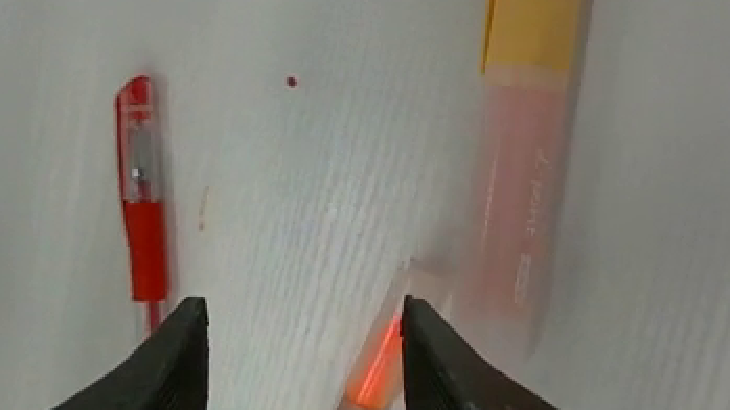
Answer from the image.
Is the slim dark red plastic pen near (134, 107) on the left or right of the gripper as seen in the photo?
Left.

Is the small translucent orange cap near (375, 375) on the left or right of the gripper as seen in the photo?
Right.

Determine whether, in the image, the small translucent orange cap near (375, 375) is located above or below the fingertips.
Below.

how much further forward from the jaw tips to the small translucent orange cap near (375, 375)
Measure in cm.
2.8 cm.

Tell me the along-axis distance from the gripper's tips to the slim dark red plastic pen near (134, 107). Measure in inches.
3.8 in.

